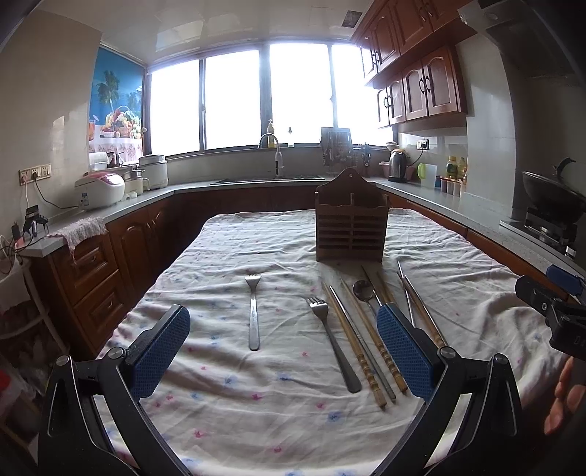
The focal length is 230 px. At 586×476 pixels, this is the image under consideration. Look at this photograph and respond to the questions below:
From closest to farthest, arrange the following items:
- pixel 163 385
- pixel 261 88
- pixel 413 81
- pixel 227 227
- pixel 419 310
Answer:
pixel 163 385
pixel 419 310
pixel 227 227
pixel 413 81
pixel 261 88

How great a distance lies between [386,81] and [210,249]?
6.346ft

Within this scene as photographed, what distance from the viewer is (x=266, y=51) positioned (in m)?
1.71

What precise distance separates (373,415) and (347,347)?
0.10m

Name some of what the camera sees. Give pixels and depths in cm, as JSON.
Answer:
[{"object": "cloth-covered table", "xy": [227, 395], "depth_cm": 17.8}, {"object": "lone fork", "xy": [253, 311], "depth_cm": 31.2}, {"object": "wooden holder", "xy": [351, 223], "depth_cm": 42.4}]

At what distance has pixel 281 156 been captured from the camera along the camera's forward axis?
1790 mm

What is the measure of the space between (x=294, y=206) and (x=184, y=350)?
1338 mm

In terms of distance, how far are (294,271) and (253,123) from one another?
2.02m

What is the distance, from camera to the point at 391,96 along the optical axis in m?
1.42

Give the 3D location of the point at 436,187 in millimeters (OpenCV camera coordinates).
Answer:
(1066, -363, 1262)

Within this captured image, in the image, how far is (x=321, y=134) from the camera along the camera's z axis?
171.4 cm

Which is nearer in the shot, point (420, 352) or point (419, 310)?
point (420, 352)

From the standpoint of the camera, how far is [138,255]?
1.08m

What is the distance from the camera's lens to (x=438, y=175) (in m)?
1.34

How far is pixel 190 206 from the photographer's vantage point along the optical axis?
4.957ft

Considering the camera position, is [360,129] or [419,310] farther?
[360,129]

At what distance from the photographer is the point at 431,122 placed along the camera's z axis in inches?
44.36

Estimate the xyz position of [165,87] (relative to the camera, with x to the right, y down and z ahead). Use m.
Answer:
(-1.277, -1.680, 1.824)
